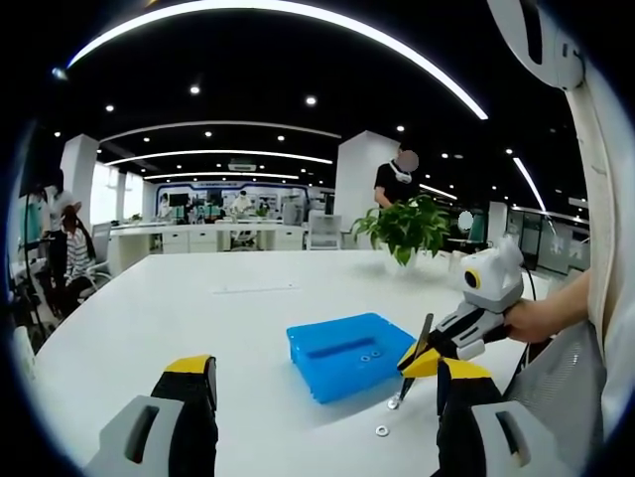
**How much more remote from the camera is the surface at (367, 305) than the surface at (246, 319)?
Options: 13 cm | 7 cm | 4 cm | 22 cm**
13 cm

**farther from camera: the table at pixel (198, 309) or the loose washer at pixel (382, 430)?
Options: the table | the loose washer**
the table

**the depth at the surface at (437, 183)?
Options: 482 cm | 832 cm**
482 cm

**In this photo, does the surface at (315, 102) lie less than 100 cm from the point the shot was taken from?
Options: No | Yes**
No

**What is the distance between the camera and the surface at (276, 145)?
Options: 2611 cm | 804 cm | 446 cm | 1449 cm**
446 cm

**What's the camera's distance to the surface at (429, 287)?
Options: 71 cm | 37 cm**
71 cm

